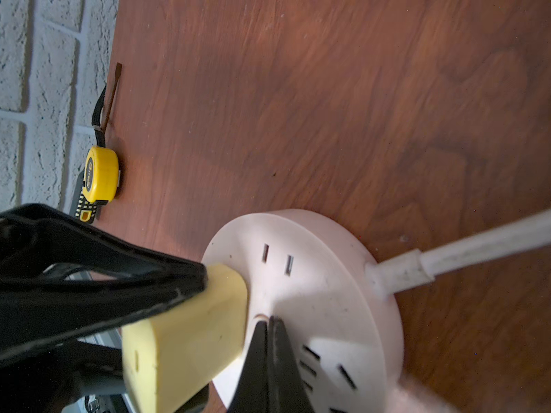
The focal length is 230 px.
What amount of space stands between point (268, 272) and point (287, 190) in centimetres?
4.2

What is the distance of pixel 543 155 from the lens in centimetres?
7.0

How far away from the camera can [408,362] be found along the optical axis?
3.66 inches

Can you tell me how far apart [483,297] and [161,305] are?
0.116 m

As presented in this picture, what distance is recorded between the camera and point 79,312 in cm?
8.2

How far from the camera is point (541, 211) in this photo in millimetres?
70

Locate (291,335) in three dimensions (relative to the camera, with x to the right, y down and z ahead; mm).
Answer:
(6, 47, 93)

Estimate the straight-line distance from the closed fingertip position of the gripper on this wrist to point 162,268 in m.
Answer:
0.056

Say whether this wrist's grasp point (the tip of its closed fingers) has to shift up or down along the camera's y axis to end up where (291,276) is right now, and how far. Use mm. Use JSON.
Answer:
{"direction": "up", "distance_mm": 23}

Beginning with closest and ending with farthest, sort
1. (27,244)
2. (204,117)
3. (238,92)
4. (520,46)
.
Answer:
1. (520,46)
2. (27,244)
3. (238,92)
4. (204,117)

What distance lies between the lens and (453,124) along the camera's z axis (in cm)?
8.2

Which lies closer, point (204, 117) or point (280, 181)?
point (280, 181)

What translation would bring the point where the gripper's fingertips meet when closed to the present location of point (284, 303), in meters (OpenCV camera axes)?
(0.004, -0.012, 0.000)

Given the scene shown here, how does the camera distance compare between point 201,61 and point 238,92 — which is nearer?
point 238,92

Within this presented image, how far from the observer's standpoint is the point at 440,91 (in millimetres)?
84

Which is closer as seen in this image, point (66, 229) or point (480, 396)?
point (480, 396)

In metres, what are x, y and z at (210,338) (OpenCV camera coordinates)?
(-0.028, 0.052, 0.099)

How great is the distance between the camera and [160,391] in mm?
88

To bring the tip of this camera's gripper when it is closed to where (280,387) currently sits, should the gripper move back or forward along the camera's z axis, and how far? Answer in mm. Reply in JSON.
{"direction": "back", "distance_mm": 35}

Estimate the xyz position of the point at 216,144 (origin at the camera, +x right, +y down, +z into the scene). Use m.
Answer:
(-0.041, -0.040, 0.159)

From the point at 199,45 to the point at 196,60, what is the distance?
1.0 cm

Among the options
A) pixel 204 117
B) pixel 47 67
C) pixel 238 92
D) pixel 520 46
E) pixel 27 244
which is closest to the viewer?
pixel 520 46

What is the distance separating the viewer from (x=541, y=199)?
0.070 metres

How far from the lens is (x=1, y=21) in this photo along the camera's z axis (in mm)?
306

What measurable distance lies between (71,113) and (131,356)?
45.4cm

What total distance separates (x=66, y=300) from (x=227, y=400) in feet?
0.277

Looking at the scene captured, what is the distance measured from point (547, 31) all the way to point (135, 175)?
11.13 inches
